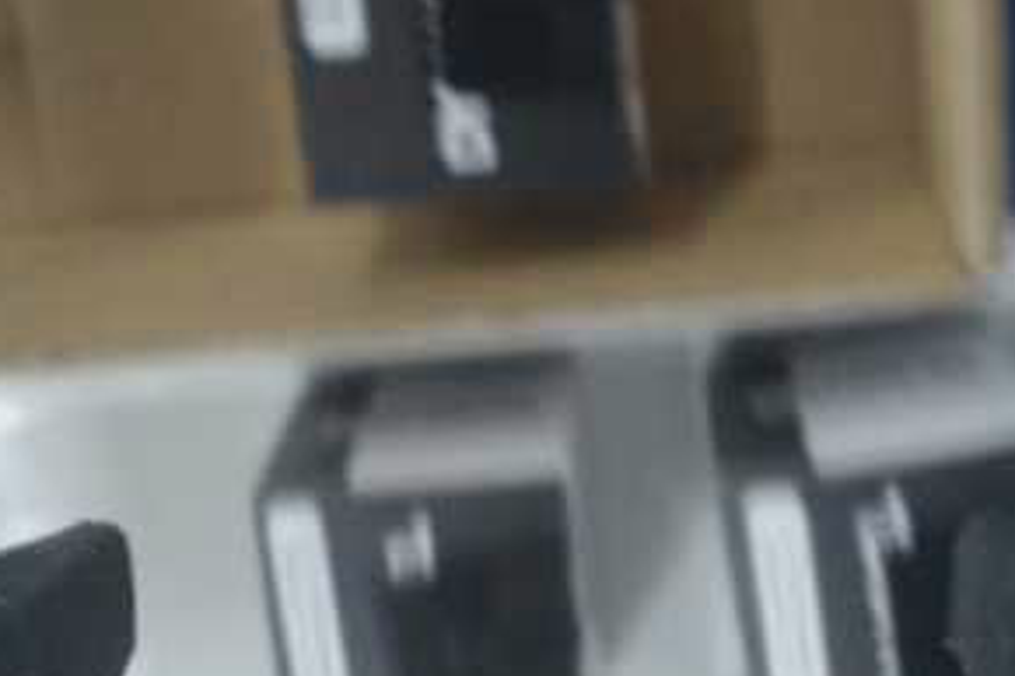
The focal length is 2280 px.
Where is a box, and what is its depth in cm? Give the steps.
Position in the image: (425, 530)
Edges: (270, 606), (578, 586)
Size in pixels = √((578 - 270)² + (606 - 586)²) = 309 px
True size ≈ 4.6 cm
Depth = focal length · true size / size in pixels = 2280 · 4.6 / 309 = 33.9 cm
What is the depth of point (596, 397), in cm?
38.3
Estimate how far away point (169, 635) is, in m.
0.405
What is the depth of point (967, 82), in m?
0.293
